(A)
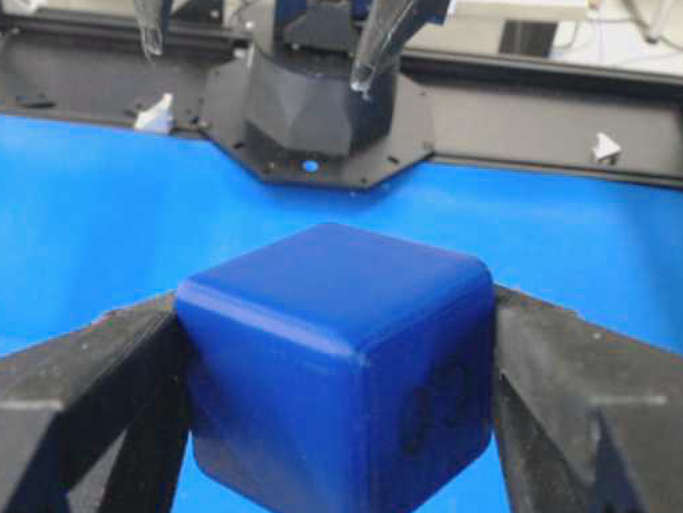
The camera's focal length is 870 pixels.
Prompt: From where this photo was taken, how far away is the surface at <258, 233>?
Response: The surface at <258, 233> sits about 65.6 centimetres away.

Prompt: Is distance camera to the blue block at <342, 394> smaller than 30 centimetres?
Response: yes

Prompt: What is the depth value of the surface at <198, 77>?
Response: 79.2 centimetres from the camera.

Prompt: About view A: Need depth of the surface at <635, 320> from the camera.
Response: Depth: 64.1 centimetres.

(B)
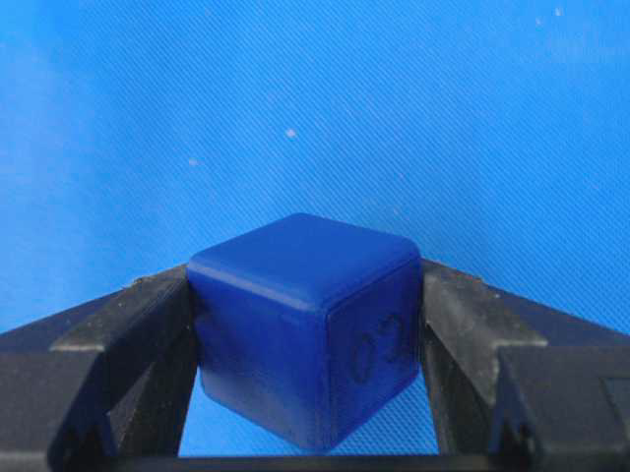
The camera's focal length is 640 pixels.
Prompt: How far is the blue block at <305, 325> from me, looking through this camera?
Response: The camera is 12.0 centimetres from the blue block at <305, 325>.

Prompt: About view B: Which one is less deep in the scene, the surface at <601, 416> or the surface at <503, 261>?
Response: The surface at <601, 416> is closer.

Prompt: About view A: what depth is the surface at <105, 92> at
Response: Depth: 76.5 centimetres.

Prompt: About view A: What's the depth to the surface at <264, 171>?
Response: 68.5 centimetres, roughly.

